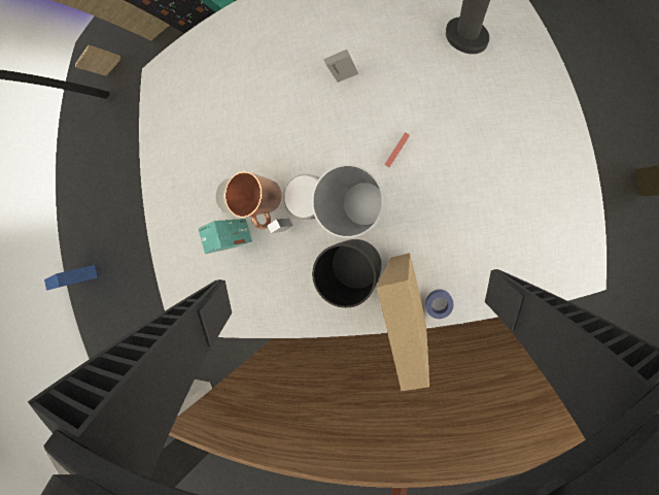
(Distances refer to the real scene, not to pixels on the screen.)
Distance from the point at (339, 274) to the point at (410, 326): 24 centimeters
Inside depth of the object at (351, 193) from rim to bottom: 13 centimeters
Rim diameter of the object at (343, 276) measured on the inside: 10 centimeters
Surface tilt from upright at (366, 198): 90°
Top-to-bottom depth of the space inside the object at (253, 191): 8 centimeters
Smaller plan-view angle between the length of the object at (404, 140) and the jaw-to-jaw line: 55°
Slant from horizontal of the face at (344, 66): 90°
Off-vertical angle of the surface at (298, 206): 90°
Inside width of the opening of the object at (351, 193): 9 centimeters
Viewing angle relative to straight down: 19°
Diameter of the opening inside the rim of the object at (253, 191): 8 centimeters
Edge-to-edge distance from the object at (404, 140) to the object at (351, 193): 4 centimeters
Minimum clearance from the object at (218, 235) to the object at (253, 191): 3 centimeters
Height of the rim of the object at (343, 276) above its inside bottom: 9 centimeters
